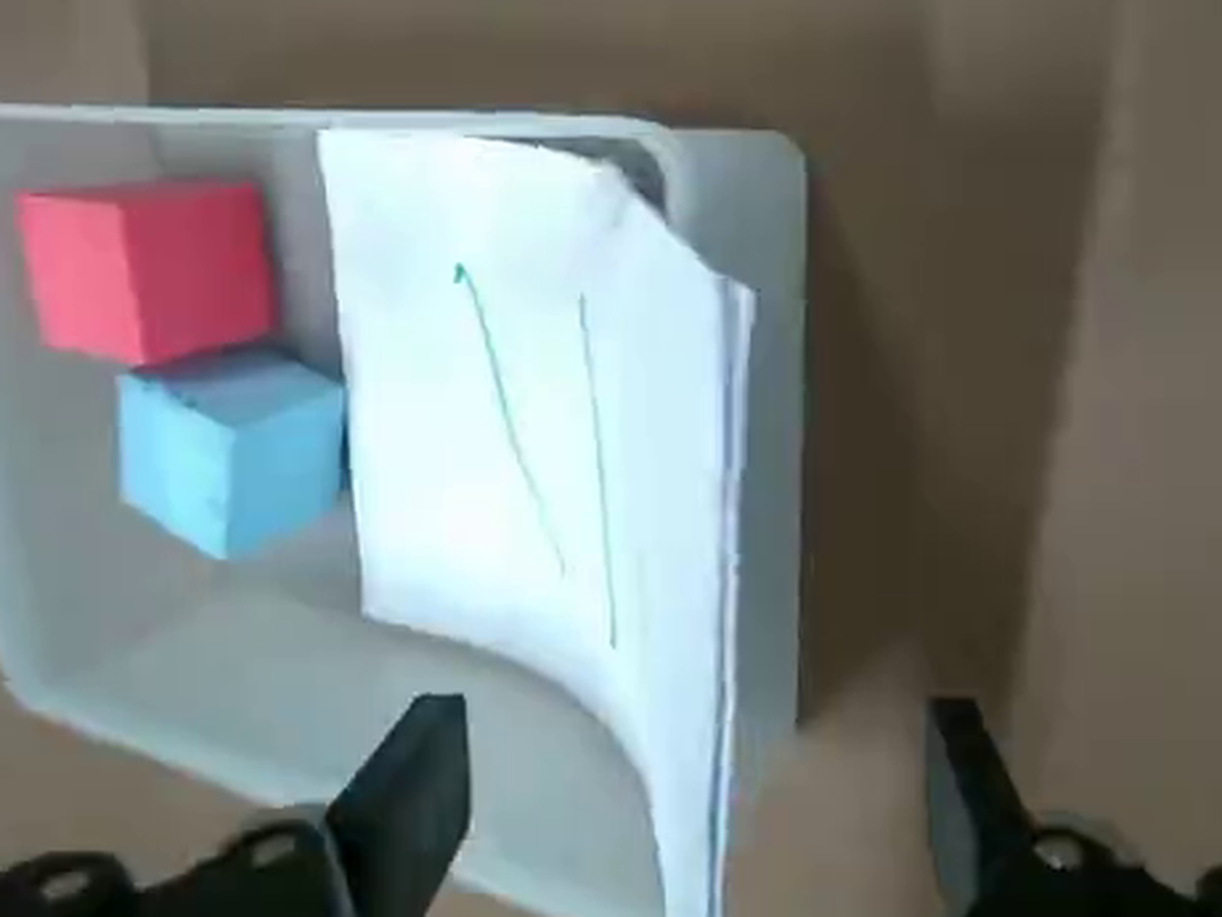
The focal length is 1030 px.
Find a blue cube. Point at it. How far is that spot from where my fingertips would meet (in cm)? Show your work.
Where the fingertips would meet: pixel (700, 732), depth ≈ 15.6 cm
Blue cube: pixel (234, 435), depth ≈ 38.0 cm
Forward = object depth - fingertip depth = 38.0 - 15.6 = 22.4 cm
Right of the fingertips ≈ -18.5 cm
Down from the fingertips ≈ -3.7 cm
Total distance = sqrt(forward^2 + right^2 + down^2) = sqrt(22.4^2 + (-18.5)^2 + (-3.7)^2) = 29.3 cm
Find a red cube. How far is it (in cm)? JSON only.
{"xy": [152, 271], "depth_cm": 38.1}
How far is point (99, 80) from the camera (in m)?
0.44
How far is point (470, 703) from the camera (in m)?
0.41
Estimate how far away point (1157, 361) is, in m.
0.29
